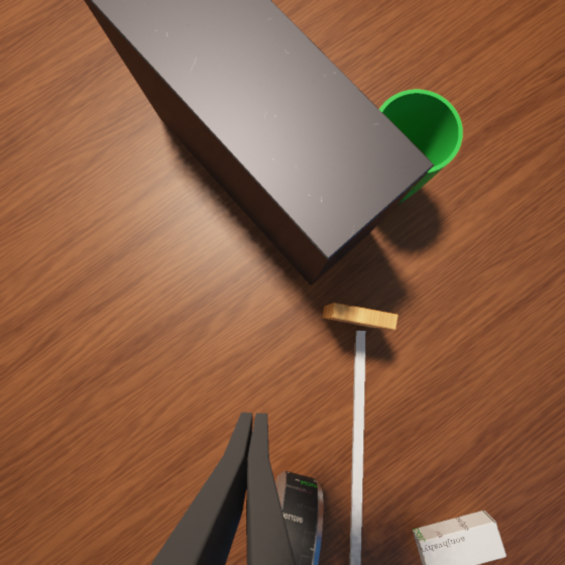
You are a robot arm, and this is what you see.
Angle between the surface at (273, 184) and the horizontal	0°
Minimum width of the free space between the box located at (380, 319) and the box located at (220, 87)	1 inch
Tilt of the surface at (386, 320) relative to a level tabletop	0°
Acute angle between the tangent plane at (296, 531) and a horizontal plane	35°
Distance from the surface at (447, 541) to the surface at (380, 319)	8 inches
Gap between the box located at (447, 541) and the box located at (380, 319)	7 inches
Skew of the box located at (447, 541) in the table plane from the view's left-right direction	15°
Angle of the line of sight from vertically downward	6°
